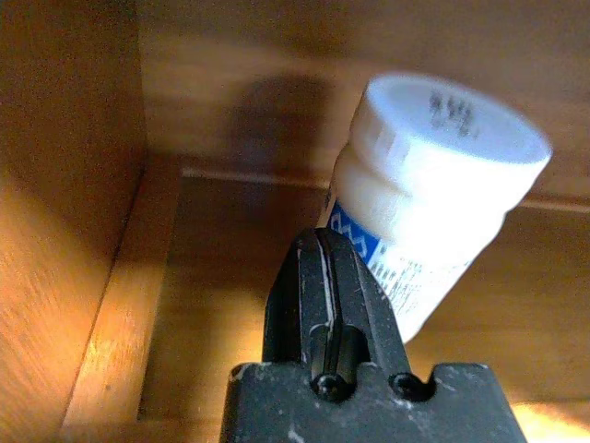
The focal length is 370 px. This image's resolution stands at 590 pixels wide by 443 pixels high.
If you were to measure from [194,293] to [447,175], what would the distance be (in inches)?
4.69

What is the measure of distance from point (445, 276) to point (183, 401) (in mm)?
102

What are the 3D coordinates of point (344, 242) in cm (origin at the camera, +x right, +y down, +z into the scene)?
(1.2, 0.5, 9.3)

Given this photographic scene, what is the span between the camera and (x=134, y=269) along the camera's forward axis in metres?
0.166

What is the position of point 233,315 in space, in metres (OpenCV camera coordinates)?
(-0.027, 0.041, 0.160)

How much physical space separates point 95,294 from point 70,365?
0.030 metres

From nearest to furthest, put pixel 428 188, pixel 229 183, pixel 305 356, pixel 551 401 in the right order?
pixel 305 356, pixel 428 188, pixel 551 401, pixel 229 183

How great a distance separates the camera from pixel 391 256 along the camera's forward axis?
117 mm

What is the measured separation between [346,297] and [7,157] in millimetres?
83

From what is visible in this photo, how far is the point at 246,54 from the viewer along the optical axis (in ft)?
0.598

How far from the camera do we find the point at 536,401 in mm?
158

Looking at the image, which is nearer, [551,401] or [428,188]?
[428,188]

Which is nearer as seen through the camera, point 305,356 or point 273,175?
point 305,356

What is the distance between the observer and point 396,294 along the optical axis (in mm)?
126

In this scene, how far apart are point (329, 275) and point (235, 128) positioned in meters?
0.151

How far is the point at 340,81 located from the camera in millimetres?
198

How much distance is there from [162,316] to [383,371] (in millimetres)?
117

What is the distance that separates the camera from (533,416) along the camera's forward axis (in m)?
0.152

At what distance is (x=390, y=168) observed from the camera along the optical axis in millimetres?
101

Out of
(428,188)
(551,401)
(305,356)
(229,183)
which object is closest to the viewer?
(305,356)

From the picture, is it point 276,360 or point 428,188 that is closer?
point 276,360

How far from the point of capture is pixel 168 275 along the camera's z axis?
0.169 m

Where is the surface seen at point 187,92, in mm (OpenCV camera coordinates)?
(-58, -69, 194)
